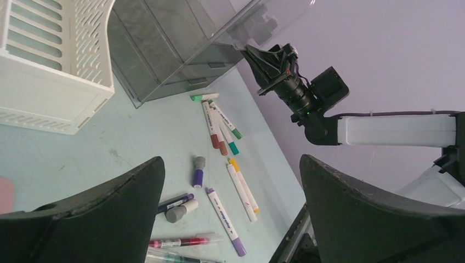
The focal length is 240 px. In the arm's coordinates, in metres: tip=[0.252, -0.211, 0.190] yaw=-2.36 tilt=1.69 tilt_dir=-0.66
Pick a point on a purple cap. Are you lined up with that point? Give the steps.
Purple cap: pixel (197, 184)
Going straight down, the gripper lands at: (89, 245)
Error right in the image ≈ 0.114 m
Error up in the image ≈ 0.131 m
Image right, in the arm's axes = (cos(yaw), sin(yaw)) = (cos(-2.36), sin(-2.36)) = (-0.710, -0.704)
Image up, in the arm's axes = (-sin(yaw), cos(yaw)) = (0.704, -0.710)
Move = error right × image right + error up × image up = 0.114 × (-0.710, -0.704) + 0.131 × (0.704, -0.710) = (0.011, -0.173) m
New position = tip + move = (0.252, -0.211) + (0.011, -0.173) = (0.263, -0.384) m
Distance to move = √(0.011² + (-0.173)²) = 0.173 m
Lined up (within 0.02 m)? 0.173 ≥ 0.02, so no
